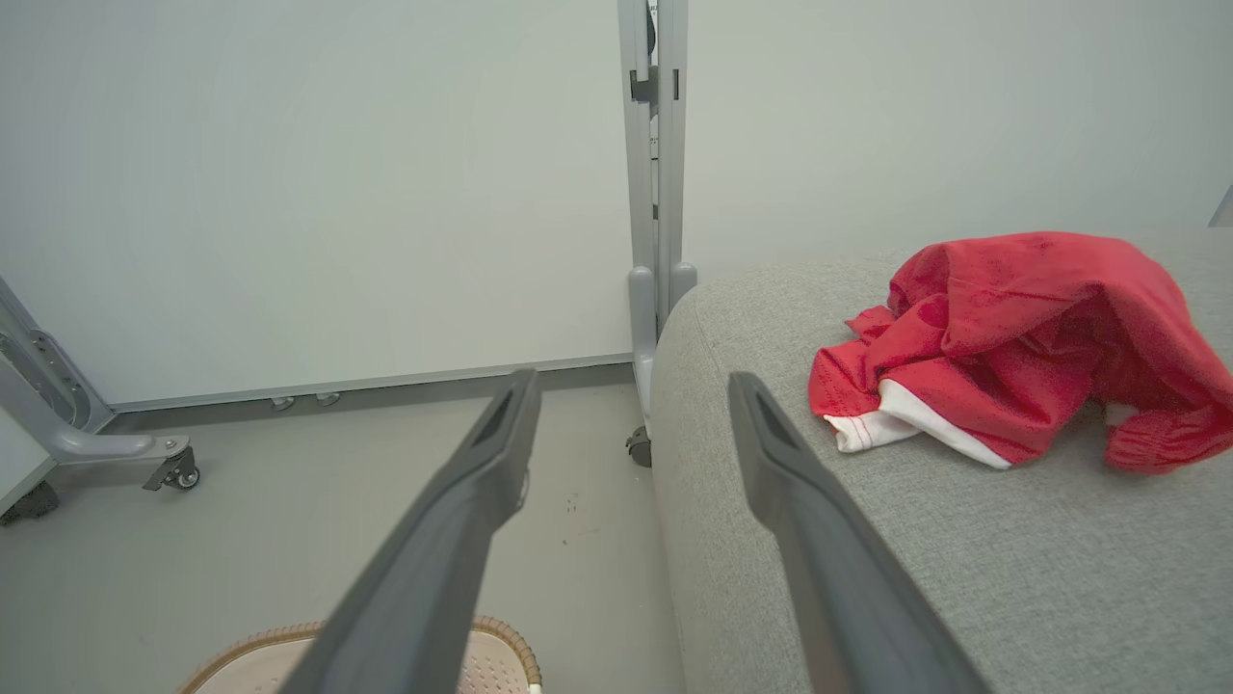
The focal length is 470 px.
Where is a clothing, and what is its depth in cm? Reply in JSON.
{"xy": [1029, 324], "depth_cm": 20.3}
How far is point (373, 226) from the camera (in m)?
0.67
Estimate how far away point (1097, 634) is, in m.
0.16
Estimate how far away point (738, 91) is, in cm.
60.7
